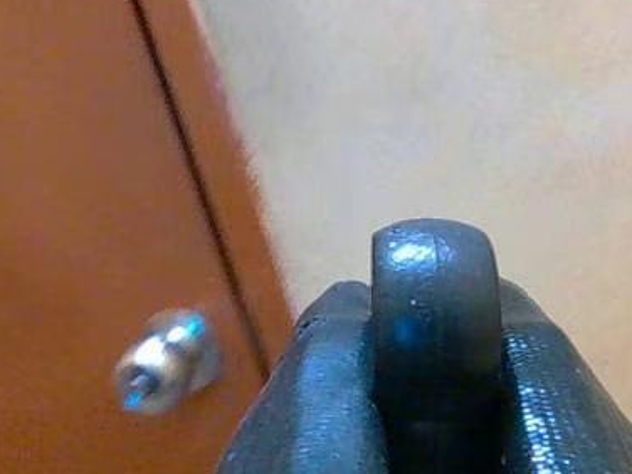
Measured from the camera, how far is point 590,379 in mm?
69

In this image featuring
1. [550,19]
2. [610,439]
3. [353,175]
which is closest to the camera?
[610,439]

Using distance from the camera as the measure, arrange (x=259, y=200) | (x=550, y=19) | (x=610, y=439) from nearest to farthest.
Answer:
(x=610, y=439), (x=550, y=19), (x=259, y=200)

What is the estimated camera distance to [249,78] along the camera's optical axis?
49.0 cm

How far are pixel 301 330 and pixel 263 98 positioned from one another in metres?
0.427

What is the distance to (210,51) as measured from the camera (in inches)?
19.78

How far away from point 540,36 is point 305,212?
208 mm

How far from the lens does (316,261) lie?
1.673 ft

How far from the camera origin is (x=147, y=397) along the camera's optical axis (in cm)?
51.1

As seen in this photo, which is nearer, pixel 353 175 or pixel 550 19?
pixel 550 19

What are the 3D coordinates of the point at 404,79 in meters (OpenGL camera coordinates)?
(0.054, 0.095, -0.412)

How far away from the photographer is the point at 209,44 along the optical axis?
50.2cm

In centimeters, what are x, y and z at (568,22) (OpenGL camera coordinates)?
(13.9, 11.7, -36.7)

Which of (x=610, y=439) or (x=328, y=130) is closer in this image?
(x=610, y=439)

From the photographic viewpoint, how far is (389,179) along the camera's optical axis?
0.432m

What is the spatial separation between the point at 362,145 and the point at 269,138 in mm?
89

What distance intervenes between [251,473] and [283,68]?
1.413 feet

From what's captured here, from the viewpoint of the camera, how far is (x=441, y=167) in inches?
16.20

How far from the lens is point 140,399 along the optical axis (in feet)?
1.681

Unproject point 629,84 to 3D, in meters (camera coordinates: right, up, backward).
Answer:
(0.172, 0.084, -0.364)

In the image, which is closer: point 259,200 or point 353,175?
point 353,175

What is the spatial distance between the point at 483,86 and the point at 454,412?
350mm

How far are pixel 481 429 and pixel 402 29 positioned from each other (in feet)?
1.205
